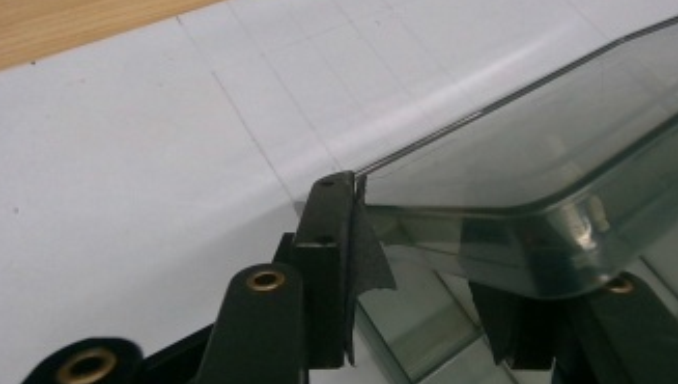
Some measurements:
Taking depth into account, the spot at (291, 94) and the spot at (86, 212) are 11.8cm apart.
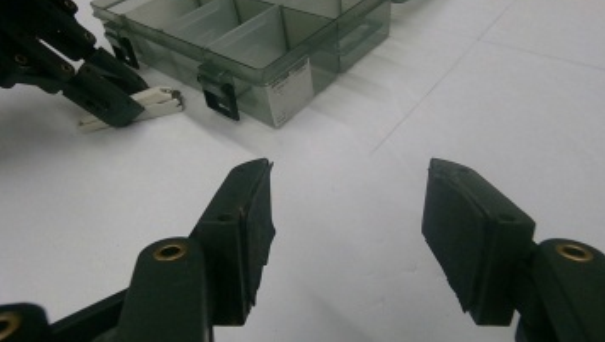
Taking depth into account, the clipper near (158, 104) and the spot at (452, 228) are 21.3cm apart.
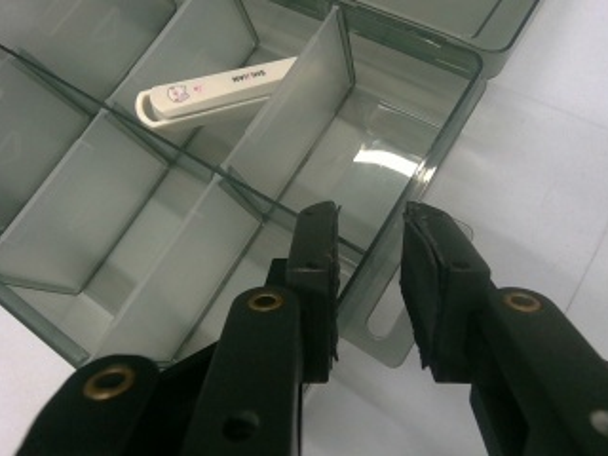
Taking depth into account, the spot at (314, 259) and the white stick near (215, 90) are 8.7cm apart.
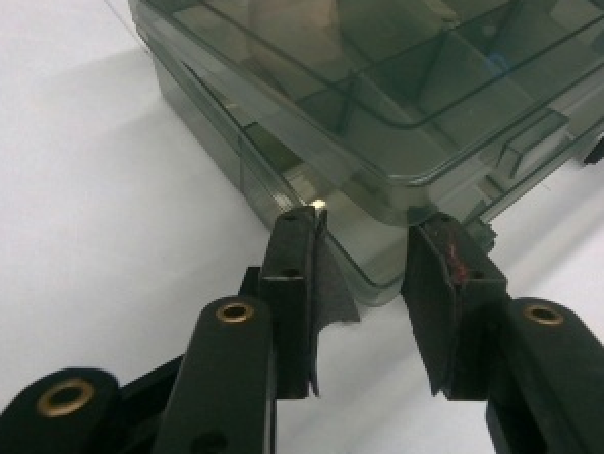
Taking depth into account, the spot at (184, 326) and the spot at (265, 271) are 7.9cm apart.
